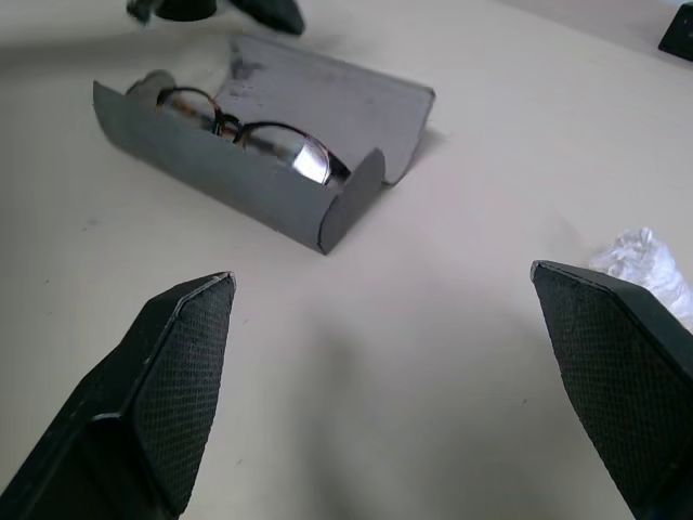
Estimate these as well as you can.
I'm trying to tell which is farther from the camera, the surface at (162, 164) or the surface at (601, 333). Answer in JSON.
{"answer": "surface at (162, 164)"}
I'm trying to tell which is farther from the camera, the surface at (338, 226) or the surface at (173, 398). Answer in JSON.
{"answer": "surface at (338, 226)"}
I'm trying to tell which is farther from the camera, the surface at (410, 193) or the surface at (331, 364). Answer in JSON.
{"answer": "surface at (410, 193)"}
Can you measure the surface at (601, 333) to the surface at (338, 226) in millimeters? Answer in JSON.
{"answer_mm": 148}
Let me know the depth of the surface at (185, 309). Answer in millimeters. Answer in JSON.
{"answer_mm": 75}
